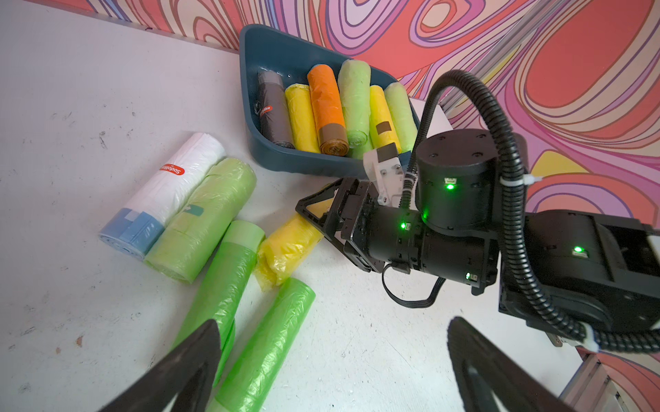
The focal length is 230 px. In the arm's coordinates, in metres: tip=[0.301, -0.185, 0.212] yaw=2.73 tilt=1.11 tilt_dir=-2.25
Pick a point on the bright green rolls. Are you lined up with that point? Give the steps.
Bright green rolls: pixel (229, 282)
Going straight down, the gripper lands at: (250, 348)
Gap right in the picture ≈ -0.031 m
Gap up in the picture ≈ 0.052 m
Picture right, in the arm's axes = (cos(yaw), sin(yaw)) = (cos(2.73), sin(2.73)) = (-0.916, 0.400)
Picture up, in the arm's axes = (-sin(yaw), cos(yaw)) = (-0.400, -0.916)
Move = gap right × picture right + gap up × picture up = -0.031 × (-0.916, 0.400) + 0.052 × (-0.400, -0.916) = (0.008, -0.060) m
New position = tip + move = (0.301, -0.185) + (0.008, -0.060) = (0.309, -0.245) m
Length of the move = √(0.008² + (-0.060)²) = 0.061 m
Lined up (within 0.02 m)? 0.061 ≥ 0.02, so no
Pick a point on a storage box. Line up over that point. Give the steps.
Storage box: pixel (282, 160)
Going straight down, the gripper lands at: (250, 348)
Gap right in the picture ≈ 0.002 m
Gap up in the picture ≈ 0.206 m
Picture right, in the arm's axes = (cos(yaw), sin(yaw)) = (cos(2.73), sin(2.73)) = (-0.916, 0.400)
Picture up, in the arm's axes = (-sin(yaw), cos(yaw)) = (-0.400, -0.916)
Move = gap right × picture right + gap up × picture up = 0.002 × (-0.916, 0.400) + 0.206 × (-0.400, -0.916) = (-0.084, -0.188) m
New position = tip + move = (0.301, -0.185) + (-0.084, -0.188) = (0.217, -0.373) m
Length of the move = √((-0.084)² + (-0.188)²) = 0.206 m
Already lined up (within 0.02 m)? 0.206 ≥ 0.02, so no
